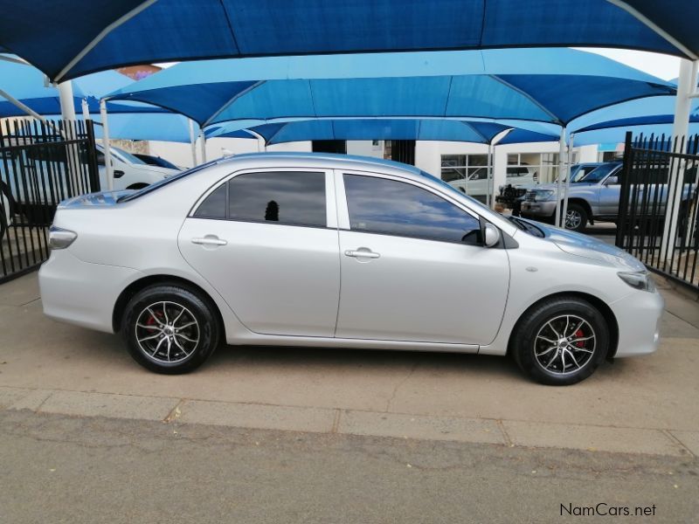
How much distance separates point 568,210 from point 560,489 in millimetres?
12085

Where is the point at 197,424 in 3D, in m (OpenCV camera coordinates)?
(-1.00, 1.08, 3.41)

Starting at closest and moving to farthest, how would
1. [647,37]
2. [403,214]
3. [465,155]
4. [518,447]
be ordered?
[518,447] → [403,214] → [647,37] → [465,155]

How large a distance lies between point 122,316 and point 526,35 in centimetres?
576

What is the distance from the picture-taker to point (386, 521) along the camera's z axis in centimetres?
255

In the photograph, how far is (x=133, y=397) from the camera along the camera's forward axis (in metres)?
3.73

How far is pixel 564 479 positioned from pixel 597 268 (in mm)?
1636

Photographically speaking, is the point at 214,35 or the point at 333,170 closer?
the point at 333,170

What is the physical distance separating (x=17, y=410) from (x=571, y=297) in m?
4.05

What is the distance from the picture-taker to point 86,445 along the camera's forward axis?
315 cm

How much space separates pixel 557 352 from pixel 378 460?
69.0 inches

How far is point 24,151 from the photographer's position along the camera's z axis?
7.57m

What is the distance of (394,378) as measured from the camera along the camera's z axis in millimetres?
4133

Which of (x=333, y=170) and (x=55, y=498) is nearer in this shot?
(x=55, y=498)

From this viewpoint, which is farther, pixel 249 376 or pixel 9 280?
pixel 9 280

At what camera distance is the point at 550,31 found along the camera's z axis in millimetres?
6375

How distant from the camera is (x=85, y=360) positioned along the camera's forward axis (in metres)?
4.35

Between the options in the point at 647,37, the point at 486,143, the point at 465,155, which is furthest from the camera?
the point at 465,155

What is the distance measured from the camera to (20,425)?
11.0 ft

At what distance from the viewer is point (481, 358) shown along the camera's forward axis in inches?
179

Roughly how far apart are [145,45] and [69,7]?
52.4 inches

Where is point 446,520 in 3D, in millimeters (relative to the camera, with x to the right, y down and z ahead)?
(486, 1289, 2578)

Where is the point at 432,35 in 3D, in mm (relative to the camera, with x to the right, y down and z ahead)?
(1050, -2883, 6566)
